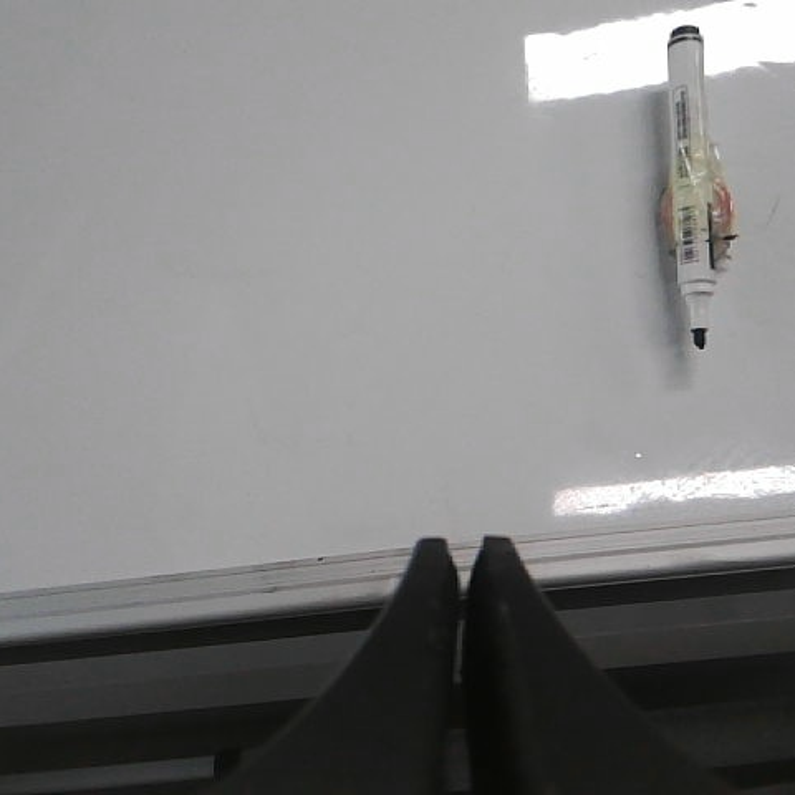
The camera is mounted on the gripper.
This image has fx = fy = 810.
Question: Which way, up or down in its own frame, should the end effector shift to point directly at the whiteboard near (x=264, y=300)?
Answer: Move down.

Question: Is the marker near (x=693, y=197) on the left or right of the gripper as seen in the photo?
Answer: Hmm, right.

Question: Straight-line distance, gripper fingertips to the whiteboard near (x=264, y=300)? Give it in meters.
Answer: 0.260m away.

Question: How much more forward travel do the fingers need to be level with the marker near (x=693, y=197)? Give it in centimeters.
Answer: Roughly 23.3cm.

